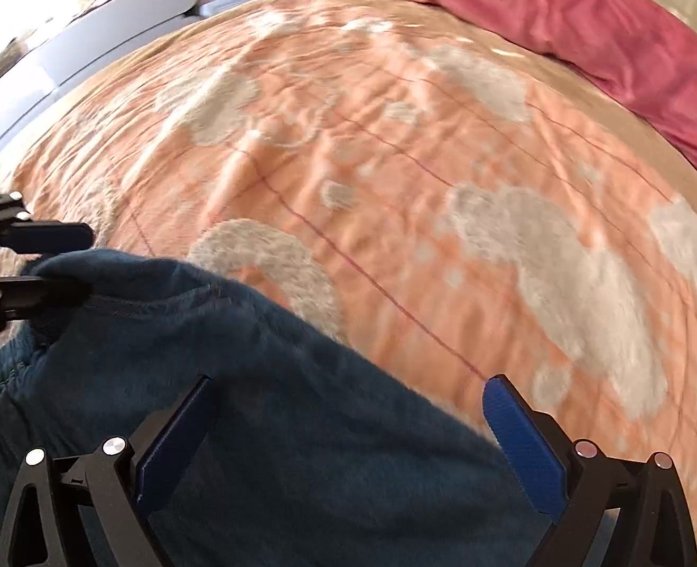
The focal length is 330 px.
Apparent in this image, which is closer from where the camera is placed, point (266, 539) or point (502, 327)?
point (266, 539)

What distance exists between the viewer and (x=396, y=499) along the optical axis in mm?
100

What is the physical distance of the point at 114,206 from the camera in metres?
0.181

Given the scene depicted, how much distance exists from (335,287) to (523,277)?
97 millimetres

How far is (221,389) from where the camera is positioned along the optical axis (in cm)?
11.0

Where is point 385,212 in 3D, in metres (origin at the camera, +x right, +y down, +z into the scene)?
(0.020, -0.038, 0.172)

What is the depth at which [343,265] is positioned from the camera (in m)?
0.158

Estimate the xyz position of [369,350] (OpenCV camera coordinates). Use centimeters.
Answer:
(0.9, 2.9, 13.9)

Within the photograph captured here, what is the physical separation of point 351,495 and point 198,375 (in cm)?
7.0

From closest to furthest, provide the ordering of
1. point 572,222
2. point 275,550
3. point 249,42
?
point 275,550 → point 572,222 → point 249,42

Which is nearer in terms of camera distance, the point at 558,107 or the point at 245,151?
the point at 245,151

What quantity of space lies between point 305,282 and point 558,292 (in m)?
0.133

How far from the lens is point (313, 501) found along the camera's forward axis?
0.331 ft

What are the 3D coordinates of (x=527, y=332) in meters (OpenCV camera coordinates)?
(0.086, 0.023, 0.139)

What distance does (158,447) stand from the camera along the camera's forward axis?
65 millimetres

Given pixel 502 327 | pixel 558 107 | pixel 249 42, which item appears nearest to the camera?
pixel 502 327

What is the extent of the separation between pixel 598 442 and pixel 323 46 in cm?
39.4

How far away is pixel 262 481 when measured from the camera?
4.07 inches

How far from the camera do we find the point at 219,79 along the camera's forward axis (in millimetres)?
235

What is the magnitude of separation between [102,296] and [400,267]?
0.141 meters

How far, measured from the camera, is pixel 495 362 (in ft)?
0.440

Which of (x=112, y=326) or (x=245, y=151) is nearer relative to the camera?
(x=112, y=326)

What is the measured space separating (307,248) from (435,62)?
0.765ft
